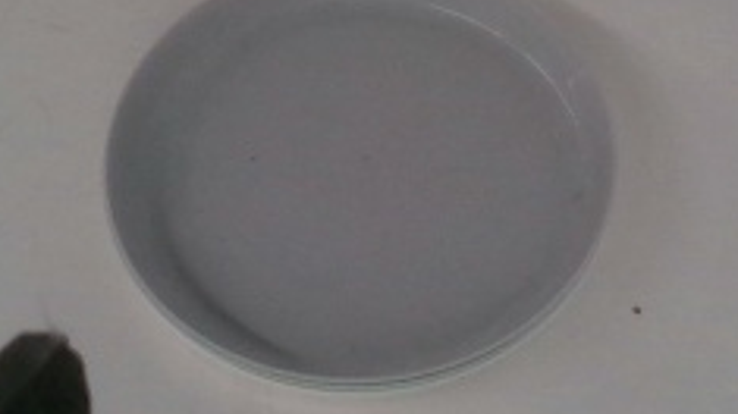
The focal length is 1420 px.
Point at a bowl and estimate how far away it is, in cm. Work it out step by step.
Location: (359, 161)
Edges: (108, 170), (613, 170)
Apparent span = 613 - 108 = 505 px
Actual span ~ 18.4 cm
Depth = focal length * actual span / apparent span = 1420 * 18.4 / 505 = 51.7 cm
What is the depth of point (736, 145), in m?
0.534
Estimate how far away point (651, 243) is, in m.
0.511
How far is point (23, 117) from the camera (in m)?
0.554
